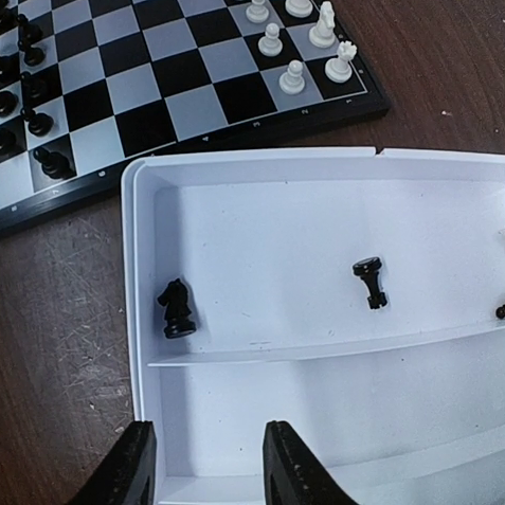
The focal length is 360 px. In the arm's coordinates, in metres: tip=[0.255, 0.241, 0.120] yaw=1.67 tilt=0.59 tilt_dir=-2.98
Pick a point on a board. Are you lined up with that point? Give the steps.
Board: pixel (149, 75)
Spot straight below the gripper: (218, 376)
Offset right in the image ≈ -0.039 m
Offset up in the image ≈ 0.186 m
Image right, in the arm's axes = (cos(yaw), sin(yaw)) = (cos(1.67), sin(1.67)) = (-0.099, 0.995)
Image up, in the arm's axes = (-sin(yaw), cos(yaw)) = (-0.995, -0.099)
Move = offset right * image right + offset up * image up = -0.039 * (-0.099, 0.995) + 0.186 * (-0.995, -0.099) = (-0.181, -0.057) m
New position = tip + move = (0.255, 0.241) + (-0.181, -0.057) = (0.074, 0.184) m
Length of the move = sqrt((-0.181)^2 + (-0.057)^2) = 0.190 m
Lined up (within 0.02 m)? 0.190 >= 0.02, so no
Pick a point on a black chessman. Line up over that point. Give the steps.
Black chessman: pixel (173, 299)
Spot straight below the gripper: (218, 376)
Offset right in the image ≈ -0.024 m
Offset up in the image ≈ 0.046 m
Image right, in the arm's axes = (cos(yaw), sin(yaw)) = (cos(1.67), sin(1.67)) = (-0.099, 0.995)
Image up, in the arm's axes = (-sin(yaw), cos(yaw)) = (-0.995, -0.099)
Move = offset right * image right + offset up * image up = -0.024 * (-0.099, 0.995) + 0.046 * (-0.995, -0.099) = (-0.043, -0.028) m
New position = tip + move = (0.255, 0.241) + (-0.043, -0.028) = (0.212, 0.213) m
Length of the move = sqrt((-0.043)^2 + (-0.028)^2) = 0.051 m
Lined up already (within 0.02 m)? 0.051 >= 0.02, so no
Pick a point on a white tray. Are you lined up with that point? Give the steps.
White tray: pixel (408, 394)
Spot straight below the gripper: (218, 376)
Offset right in the image ≈ 0.119 m
Offset up in the image ≈ -0.021 m
Image right, in the arm's axes = (cos(yaw), sin(yaw)) = (cos(1.67), sin(1.67)) = (-0.099, 0.995)
Image up, in the arm's axes = (-sin(yaw), cos(yaw)) = (-0.995, -0.099)
Move = offset right * image right + offset up * image up = 0.119 * (-0.099, 0.995) + (-0.021) * (-0.995, -0.099) = (0.009, 0.120) m
New position = tip + move = (0.255, 0.241) + (0.009, 0.120) = (0.264, 0.361) m
Length of the move = sqrt(0.009^2 + 0.120^2) = 0.120 m
Lined up (within 0.02 m)? 0.120 >= 0.02, so no
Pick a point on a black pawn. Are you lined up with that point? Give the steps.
Black pawn: pixel (39, 123)
Spot straight below the gripper: (218, 376)
Offset right in the image ≈ -0.110 m
Offset up in the image ≈ 0.156 m
Image right, in the arm's axes = (cos(yaw), sin(yaw)) = (cos(1.67), sin(1.67)) = (-0.099, 0.995)
Image up, in the arm's axes = (-sin(yaw), cos(yaw)) = (-0.995, -0.099)
Move = offset right * image right + offset up * image up = -0.110 * (-0.099, 0.995) + 0.156 * (-0.995, -0.099) = (-0.144, -0.125) m
New position = tip + move = (0.255, 0.241) + (-0.144, -0.125) = (0.111, 0.116) m
Length of the move = sqrt((-0.144)^2 + (-0.125)^2) = 0.191 m
Lined up (within 0.02 m)? 0.191 >= 0.02, so no
